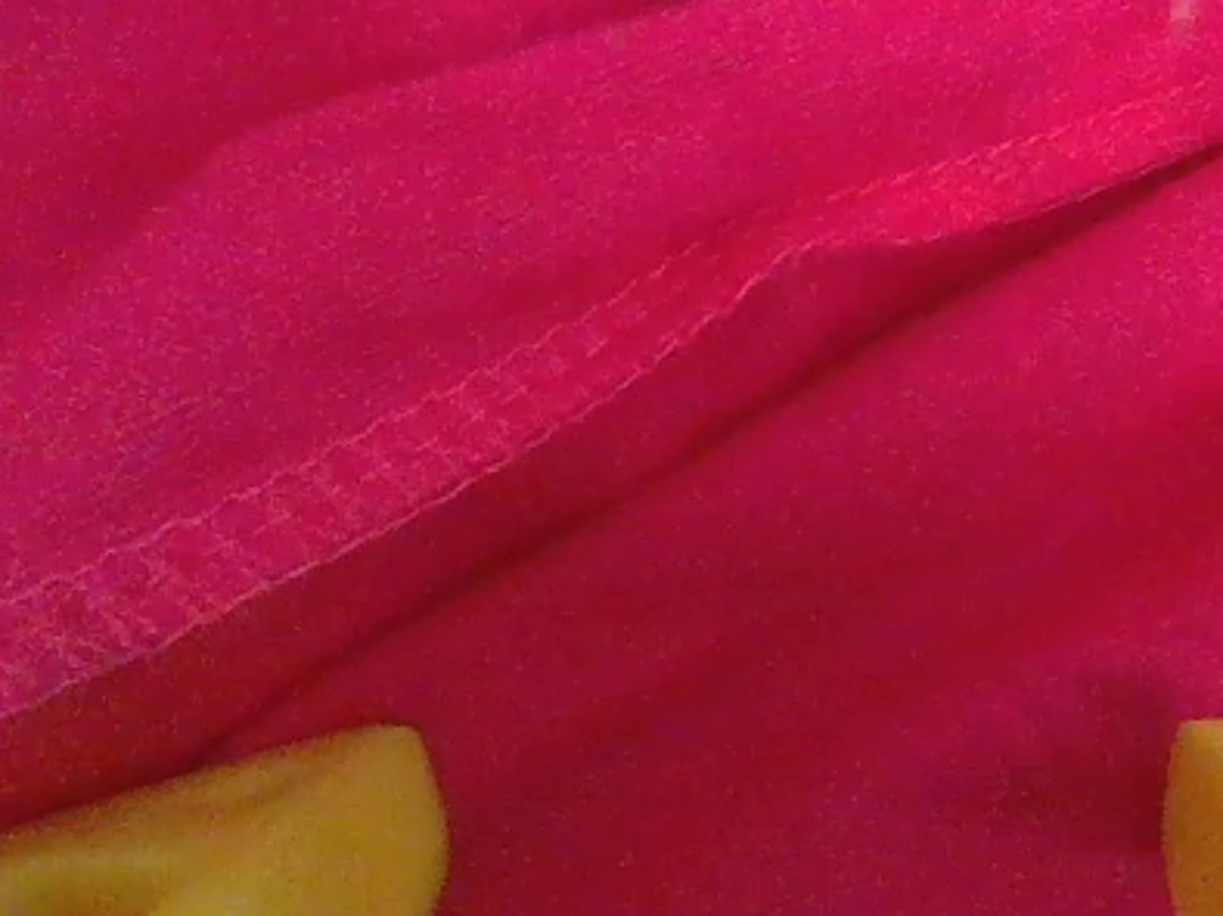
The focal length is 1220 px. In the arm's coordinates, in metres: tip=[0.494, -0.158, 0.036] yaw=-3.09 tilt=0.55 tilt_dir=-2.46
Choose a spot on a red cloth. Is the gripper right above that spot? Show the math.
Red cloth: pixel (758, 315)
Going straight down, the gripper lands at: (778, 776)
Offset right in the image ≈ 0.000 m
Offset up in the image ≈ 0.036 m
Image right, in the arm's axes = (cos(yaw), sin(yaw)) = (cos(-3.09), sin(-3.09)) = (-0.999, -0.052)
Image up, in the arm's axes = (-sin(yaw), cos(yaw)) = (0.052, -0.999)
Move = offset right × image right + offset up × image up = 0.000 × (-0.999, -0.052) + 0.036 × (0.052, -0.999) = (0.002, -0.036) m
Goal = tip + move = (0.494, -0.158) + (0.002, -0.036) = (0.496, -0.194) m
Length of the move = √(0.002² + (-0.036)²) = 0.036 m
Lined up (within 0.02 m)? 0.036 ≥ 0.02, so no
